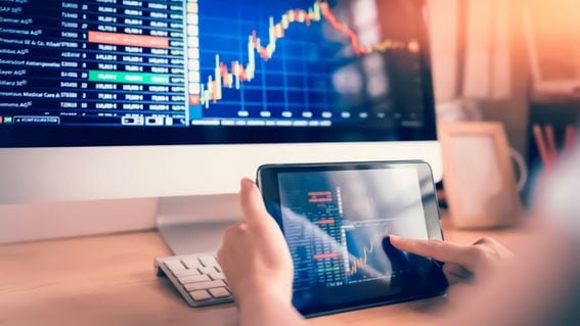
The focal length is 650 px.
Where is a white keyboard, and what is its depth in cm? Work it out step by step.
Position in the image: (195, 278)
Edge pixels: (155, 259), (232, 298)
Apparent size = √((232 - 155)² + (298 - 259)²) = 86 px
Real size ≈ 8.4 cm
Depth = focal length · real size / apparent size = 650 · 8.4 / 86 = 63.5 cm
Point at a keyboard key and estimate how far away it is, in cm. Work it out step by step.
Position in the image: (204, 285)
Edge pixels: (183, 286), (225, 284)
Apparent size = √((225 - 183)² + (286 - 284)²) = 42 px
Real size ≈ 4.0 cm
Depth = focal length · real size / apparent size = 650 · 4.0 / 42 = 61.9 cm
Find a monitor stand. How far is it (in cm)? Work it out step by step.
Position in the image: (196, 222)
Edge pixels: (159, 230), (240, 211)
Apparent size = √((240 - 159)² + (230 - 211)²) = 83 px
Real size ≈ 11.5 cm
Depth = focal length · real size / apparent size = 650 · 11.5 / 83 = 90.1 cm
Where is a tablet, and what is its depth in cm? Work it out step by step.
Position in the image: (354, 231)
Edge pixels: (260, 188), (444, 276)
Apparent size = √((444 - 260)² + (276 - 188)²) = 204 px
Real size ≈ 19.6 cm
Depth = focal length · real size / apparent size = 650 · 19.6 / 204 = 62.5 cm
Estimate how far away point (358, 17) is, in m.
0.863
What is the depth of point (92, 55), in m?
0.687
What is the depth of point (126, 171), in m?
0.689
